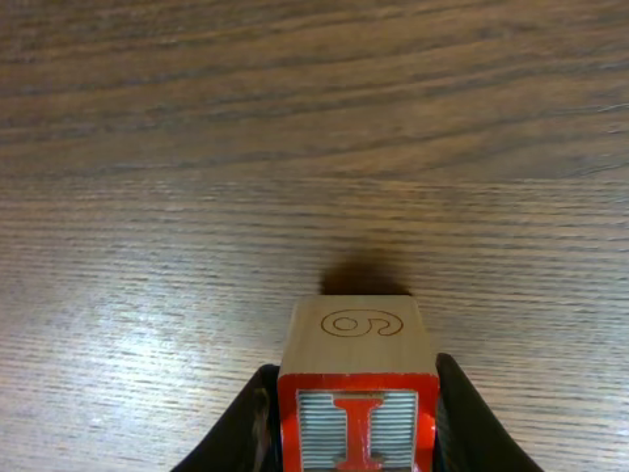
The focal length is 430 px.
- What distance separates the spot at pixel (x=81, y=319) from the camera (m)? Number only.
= 0.136
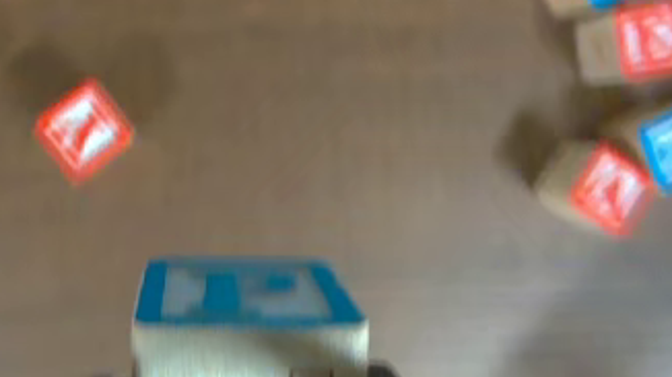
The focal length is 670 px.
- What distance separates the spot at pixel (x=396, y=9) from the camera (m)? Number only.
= 0.324
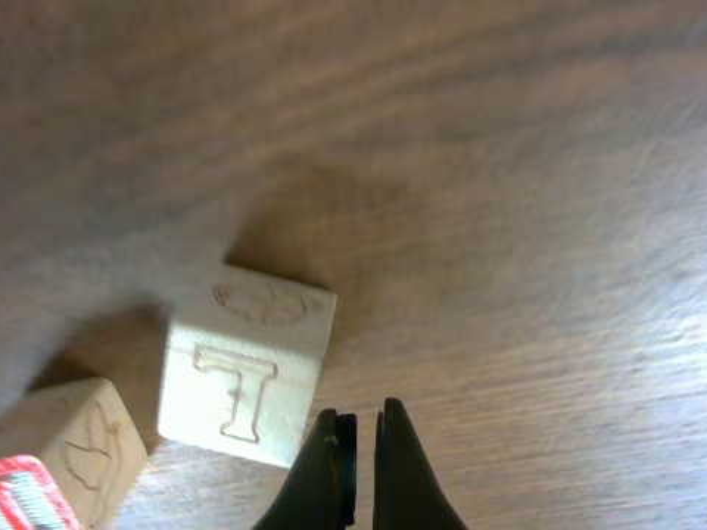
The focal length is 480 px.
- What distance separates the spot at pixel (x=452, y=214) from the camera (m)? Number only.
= 0.109
